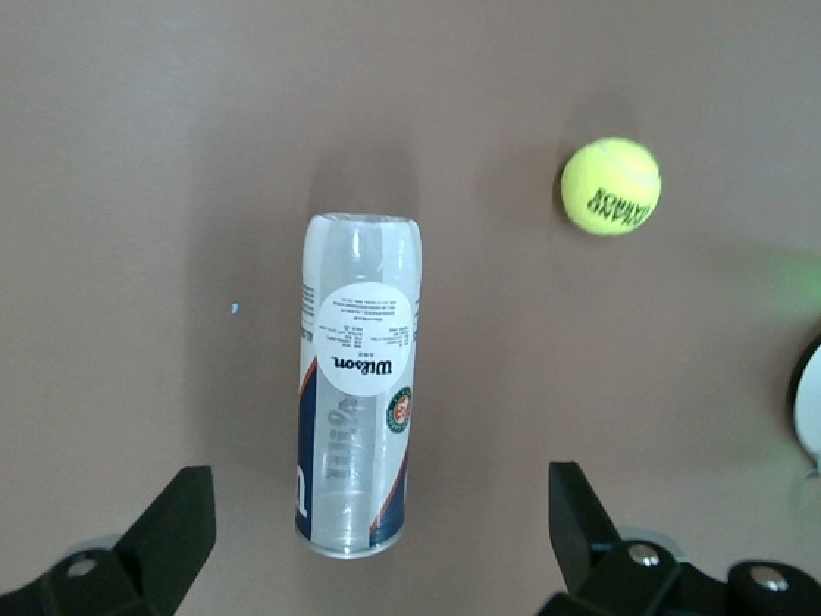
> Looking at the picture, what's the actual width of the can?
Approximately 6.9 centimetres
> What's your best estimate of how long the can is?
Approximately 21.3 centimetres
> What's the depth of the can in this frame?
Approximately 33.2 centimetres
